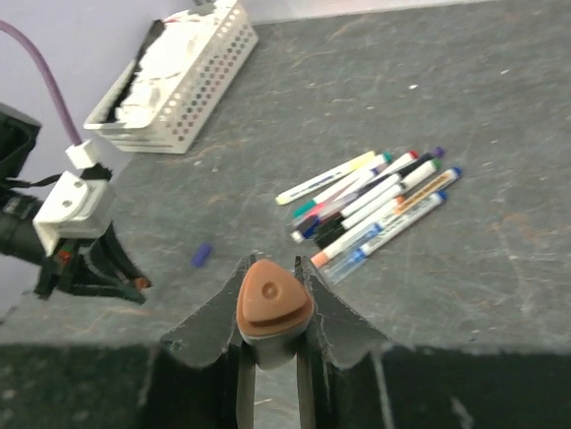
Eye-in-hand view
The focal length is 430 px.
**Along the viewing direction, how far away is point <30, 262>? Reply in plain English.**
Point <30, 262> is at a depth of 37.6 centimetres.

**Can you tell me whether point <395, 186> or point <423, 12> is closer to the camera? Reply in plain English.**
Out of point <395, 186> and point <423, 12>, closest to the camera is point <395, 186>.

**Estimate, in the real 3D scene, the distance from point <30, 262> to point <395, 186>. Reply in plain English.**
The actual distance between point <30, 262> and point <395, 186> is close to 34.5 centimetres.

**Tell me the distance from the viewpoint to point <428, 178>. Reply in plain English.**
The range from the camera to point <428, 178> is 42.3 centimetres.

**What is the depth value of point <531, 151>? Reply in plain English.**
From the viewpoint of this photo, point <531, 151> is 38.6 centimetres away.

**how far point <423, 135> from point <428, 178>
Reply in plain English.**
Taking depth into account, point <423, 135> and point <428, 178> are 6.1 centimetres apart.

